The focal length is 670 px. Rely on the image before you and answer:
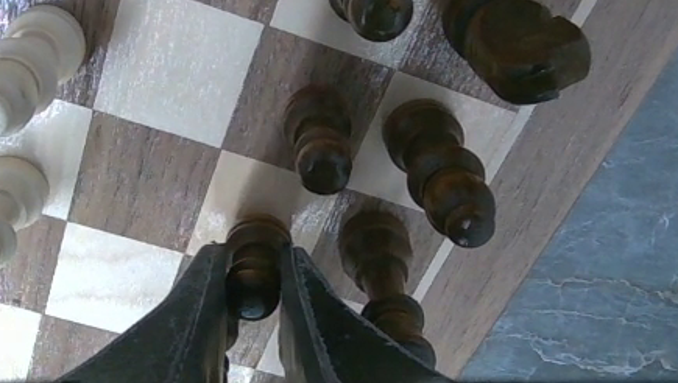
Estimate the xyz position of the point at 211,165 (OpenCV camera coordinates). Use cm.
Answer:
(-3.0, -0.6, 15.4)

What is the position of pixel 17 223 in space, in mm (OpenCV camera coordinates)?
(-70, 7, 140)

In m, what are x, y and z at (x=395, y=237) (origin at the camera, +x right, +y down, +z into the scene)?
(0.013, 0.011, 0.160)

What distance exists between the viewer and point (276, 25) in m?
0.14

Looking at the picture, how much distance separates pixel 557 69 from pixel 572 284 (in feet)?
0.39

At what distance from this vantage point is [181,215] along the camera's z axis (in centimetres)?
16.0

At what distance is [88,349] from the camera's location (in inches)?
6.99

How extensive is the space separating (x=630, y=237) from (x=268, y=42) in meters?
0.13

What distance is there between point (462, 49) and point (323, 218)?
0.171ft

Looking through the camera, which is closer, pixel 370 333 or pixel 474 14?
pixel 370 333

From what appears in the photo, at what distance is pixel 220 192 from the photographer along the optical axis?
0.16 meters

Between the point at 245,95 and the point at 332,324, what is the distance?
0.217 ft

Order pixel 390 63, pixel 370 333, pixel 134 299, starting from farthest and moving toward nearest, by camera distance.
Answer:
pixel 134 299 → pixel 390 63 → pixel 370 333

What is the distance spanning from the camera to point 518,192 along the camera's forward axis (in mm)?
166

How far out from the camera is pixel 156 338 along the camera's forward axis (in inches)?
3.57

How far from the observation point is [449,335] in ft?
0.61

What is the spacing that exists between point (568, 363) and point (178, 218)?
14.1 centimetres

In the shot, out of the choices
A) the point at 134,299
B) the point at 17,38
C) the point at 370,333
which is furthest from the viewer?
the point at 134,299

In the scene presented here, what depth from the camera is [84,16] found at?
135 mm

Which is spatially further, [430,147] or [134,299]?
[134,299]

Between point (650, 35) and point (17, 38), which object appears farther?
point (650, 35)

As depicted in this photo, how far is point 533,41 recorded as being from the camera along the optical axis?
0.11 m
